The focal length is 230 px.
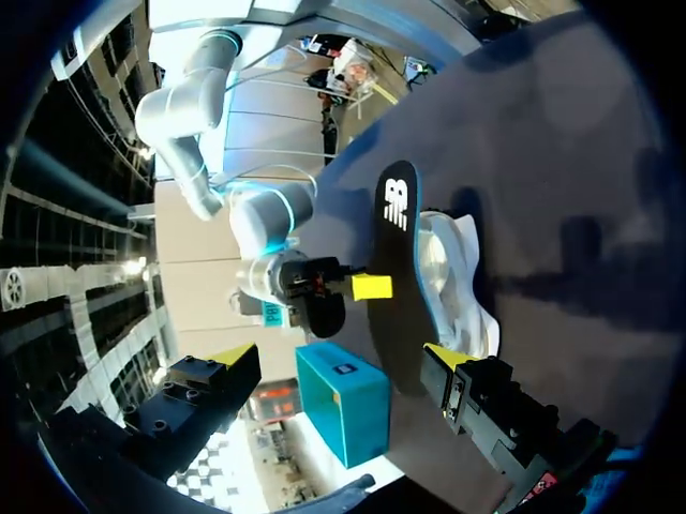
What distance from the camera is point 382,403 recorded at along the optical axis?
19.38 inches

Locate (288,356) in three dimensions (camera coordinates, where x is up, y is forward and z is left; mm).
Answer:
(-1125, 2510, 629)

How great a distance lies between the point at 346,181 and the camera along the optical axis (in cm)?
64.8

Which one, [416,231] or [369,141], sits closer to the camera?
[416,231]

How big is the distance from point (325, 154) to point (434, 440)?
247.9 cm

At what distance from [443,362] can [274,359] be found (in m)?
2.737

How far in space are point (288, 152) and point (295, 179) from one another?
11.76 inches

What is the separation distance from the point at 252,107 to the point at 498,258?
2622mm

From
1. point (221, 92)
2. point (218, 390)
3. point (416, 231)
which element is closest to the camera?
point (218, 390)

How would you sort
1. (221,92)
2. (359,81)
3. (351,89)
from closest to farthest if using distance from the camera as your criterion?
(221,92)
(359,81)
(351,89)

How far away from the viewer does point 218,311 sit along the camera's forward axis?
2.110 meters

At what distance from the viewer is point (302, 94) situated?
2166 millimetres

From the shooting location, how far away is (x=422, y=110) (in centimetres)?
35.9

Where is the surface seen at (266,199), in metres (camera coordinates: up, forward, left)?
(0.117, 0.395, 0.139)

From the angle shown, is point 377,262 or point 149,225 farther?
point 149,225

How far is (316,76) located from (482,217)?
2579mm

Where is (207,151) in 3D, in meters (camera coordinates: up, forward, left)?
(0.918, 1.475, 1.108)

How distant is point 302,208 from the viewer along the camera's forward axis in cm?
43.4

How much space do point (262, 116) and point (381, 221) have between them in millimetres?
2492

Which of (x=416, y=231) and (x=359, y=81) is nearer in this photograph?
(x=416, y=231)

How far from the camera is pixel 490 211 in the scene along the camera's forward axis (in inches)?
10.87

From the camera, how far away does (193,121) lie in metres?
0.288

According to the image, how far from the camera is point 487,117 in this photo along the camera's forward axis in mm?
244
